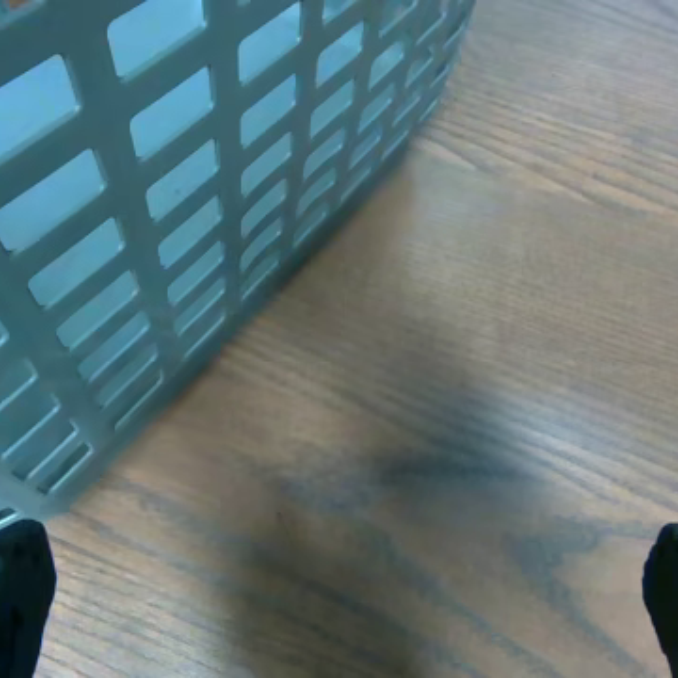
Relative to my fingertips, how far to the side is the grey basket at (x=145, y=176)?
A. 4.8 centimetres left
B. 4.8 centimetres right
A.

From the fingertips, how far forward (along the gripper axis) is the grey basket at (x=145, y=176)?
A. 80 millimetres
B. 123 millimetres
A.

